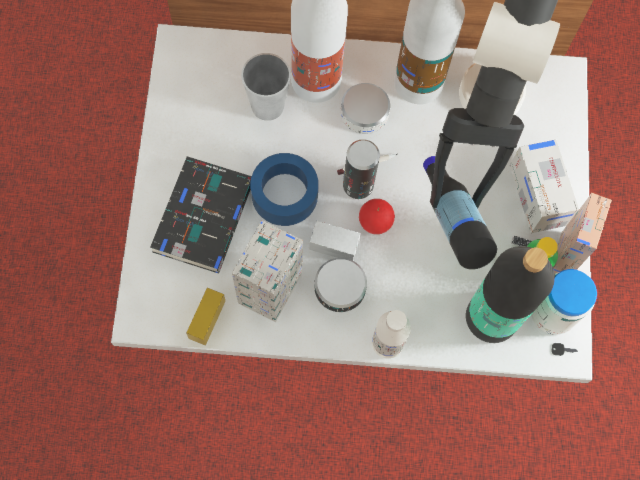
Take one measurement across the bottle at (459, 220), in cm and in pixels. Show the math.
Actual size ≈ 5.7 cm
Opposite edges: (443, 229), (478, 211)
Size in the image = √((478 − 443)² + (229 − 211)²) = 39 px
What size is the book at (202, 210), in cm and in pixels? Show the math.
Actual size ≈ 17.4 cm
Opposite edges: (184, 261), (219, 166)
Size in the image = √((219 − 184)² + (261 − 166)²) = 101 px
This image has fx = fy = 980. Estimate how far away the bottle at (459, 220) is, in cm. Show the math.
Depth = focal length × actual size ÷ size in the image = 980 × 5.7 ÷ 39 = 143.2 cm
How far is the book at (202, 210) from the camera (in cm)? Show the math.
Depth = focal length × actual size ÷ size in the image = 980 × 17.4 ÷ 101 = 168.8 cm
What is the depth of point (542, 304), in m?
1.533
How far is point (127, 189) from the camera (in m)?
2.472
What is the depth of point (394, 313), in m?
1.452
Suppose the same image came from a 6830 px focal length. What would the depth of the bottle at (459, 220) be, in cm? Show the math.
Depth = focal length × actual size ÷ size in the image = 6830 × 5.7 ÷ 39 = 998.2 cm
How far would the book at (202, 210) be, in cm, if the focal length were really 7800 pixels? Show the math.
Depth = focal length × actual size ÷ size in the image = 7800 × 17.4 ÷ 101 = 1343.8 cm
